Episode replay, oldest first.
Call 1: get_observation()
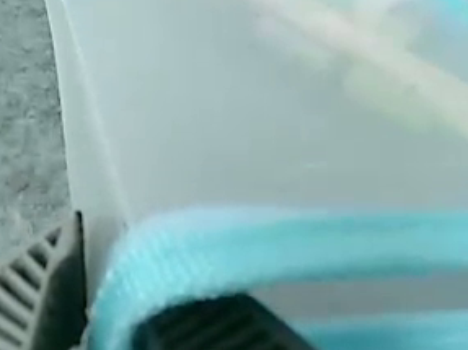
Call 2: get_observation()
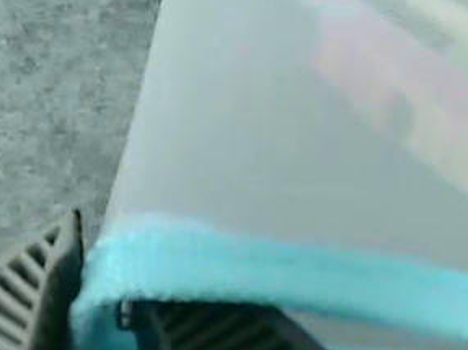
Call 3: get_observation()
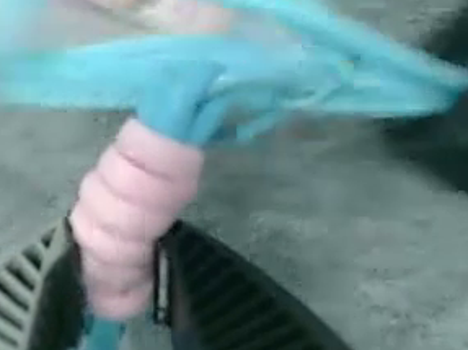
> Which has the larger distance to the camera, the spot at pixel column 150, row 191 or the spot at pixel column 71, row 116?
The spot at pixel column 71, row 116.
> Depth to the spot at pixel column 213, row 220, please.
219mm.
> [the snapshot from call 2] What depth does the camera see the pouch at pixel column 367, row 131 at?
194mm.
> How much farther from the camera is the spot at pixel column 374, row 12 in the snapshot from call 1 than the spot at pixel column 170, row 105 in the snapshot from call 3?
116mm.
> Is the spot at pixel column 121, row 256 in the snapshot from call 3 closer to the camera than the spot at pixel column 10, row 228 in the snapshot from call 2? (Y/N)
Y.
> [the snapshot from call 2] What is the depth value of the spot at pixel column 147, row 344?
108mm.
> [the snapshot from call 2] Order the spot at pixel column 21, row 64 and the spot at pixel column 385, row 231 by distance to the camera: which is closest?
The spot at pixel column 385, row 231.
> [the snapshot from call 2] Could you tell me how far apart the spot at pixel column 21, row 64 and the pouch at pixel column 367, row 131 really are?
105mm.
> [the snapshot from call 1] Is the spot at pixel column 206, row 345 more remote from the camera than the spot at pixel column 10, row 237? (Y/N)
N.
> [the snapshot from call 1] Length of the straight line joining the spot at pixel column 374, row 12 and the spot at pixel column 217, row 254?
146mm.
